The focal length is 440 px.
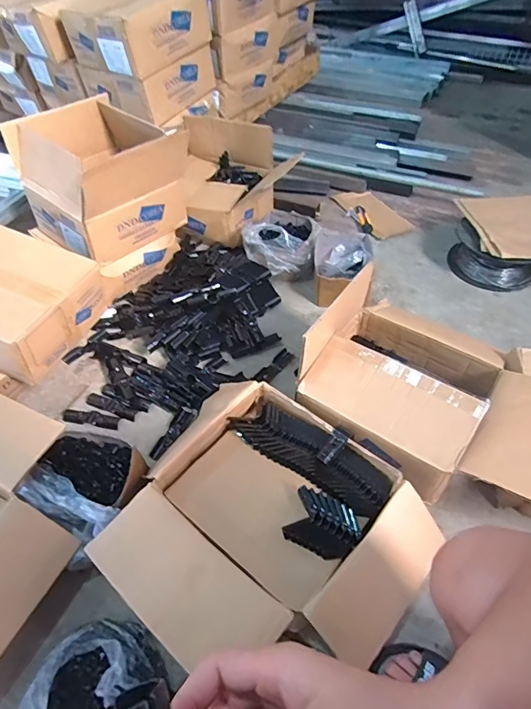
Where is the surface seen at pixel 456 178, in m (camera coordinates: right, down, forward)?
(0.665, -0.612, 1.548)

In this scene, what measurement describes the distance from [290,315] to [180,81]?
77.9 centimetres

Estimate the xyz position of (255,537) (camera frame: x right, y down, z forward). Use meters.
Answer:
(-0.016, 0.301, 0.713)

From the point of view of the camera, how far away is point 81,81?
133.4cm

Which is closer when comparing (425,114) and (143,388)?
(143,388)

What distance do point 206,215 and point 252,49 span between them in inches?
26.97

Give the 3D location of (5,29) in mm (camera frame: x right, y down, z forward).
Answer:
(-777, -968, 1325)

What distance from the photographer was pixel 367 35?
7.669ft

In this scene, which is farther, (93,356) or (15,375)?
(93,356)

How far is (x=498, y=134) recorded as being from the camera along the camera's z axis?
72.26 inches

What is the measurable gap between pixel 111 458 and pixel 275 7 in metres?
1.55

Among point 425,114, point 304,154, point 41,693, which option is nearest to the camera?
point 41,693

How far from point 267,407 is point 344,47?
7.675 feet

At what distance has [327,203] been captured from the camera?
1.47 meters

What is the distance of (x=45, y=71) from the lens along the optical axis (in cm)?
140.7

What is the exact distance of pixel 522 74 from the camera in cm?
215.2

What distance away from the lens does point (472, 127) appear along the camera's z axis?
1905 mm

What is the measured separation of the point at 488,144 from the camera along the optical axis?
1.79m

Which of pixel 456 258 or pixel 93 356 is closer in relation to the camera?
pixel 93 356

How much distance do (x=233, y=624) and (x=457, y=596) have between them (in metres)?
0.34

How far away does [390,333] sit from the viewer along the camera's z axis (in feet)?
3.19

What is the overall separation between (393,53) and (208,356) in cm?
215.5

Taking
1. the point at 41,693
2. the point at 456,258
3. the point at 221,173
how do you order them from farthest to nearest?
the point at 221,173
the point at 456,258
the point at 41,693
